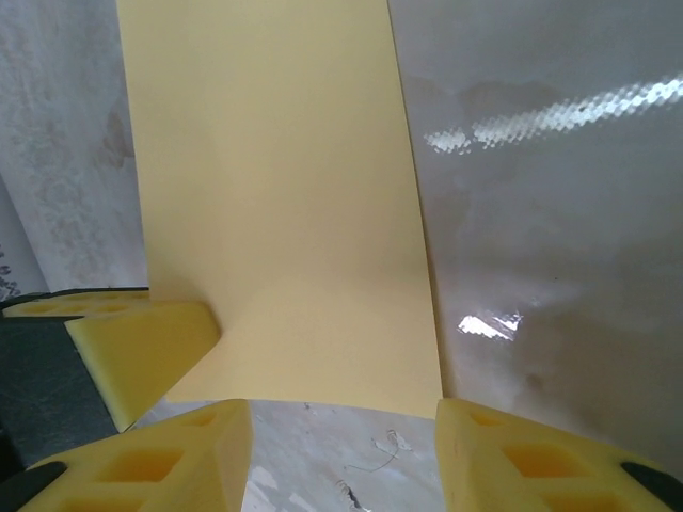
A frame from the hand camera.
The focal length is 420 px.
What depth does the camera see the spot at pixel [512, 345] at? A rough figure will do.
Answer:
The depth is 4 in.
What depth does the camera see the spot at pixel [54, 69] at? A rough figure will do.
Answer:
The depth is 10 in.
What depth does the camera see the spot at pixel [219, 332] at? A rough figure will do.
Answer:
The depth is 6 in.
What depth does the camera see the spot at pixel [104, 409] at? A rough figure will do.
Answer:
The depth is 4 in.
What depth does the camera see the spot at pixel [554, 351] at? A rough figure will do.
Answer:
The depth is 4 in.
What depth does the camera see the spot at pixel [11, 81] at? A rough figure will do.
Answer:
The depth is 14 in.
